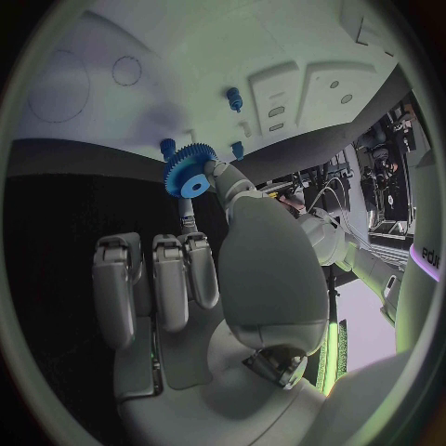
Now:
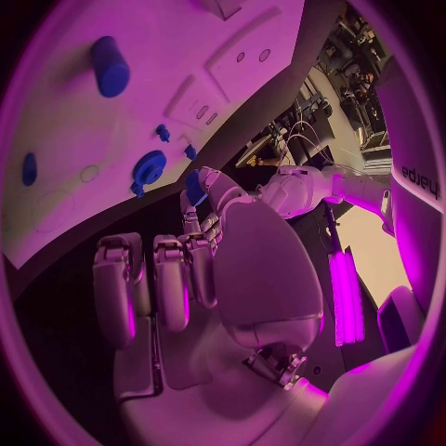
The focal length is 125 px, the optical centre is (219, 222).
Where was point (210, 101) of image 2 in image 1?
[288, 106]
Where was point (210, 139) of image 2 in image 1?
[256, 151]
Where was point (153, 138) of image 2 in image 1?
[219, 99]
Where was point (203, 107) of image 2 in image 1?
[281, 107]
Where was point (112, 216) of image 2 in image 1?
[122, 168]
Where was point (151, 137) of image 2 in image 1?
[220, 94]
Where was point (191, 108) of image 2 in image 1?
[273, 97]
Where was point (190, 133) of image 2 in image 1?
[252, 127]
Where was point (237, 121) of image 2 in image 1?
[285, 149]
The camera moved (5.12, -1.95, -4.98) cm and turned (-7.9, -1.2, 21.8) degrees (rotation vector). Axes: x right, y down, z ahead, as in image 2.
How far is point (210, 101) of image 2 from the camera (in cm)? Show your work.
In image 1: (288, 106)
Lens distortion: too large to triangulate
Depth ≈ 15.1 cm
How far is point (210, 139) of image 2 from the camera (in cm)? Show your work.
In image 1: (256, 151)
Lens distortion: too large to triangulate
Depth ≈ 29.0 cm
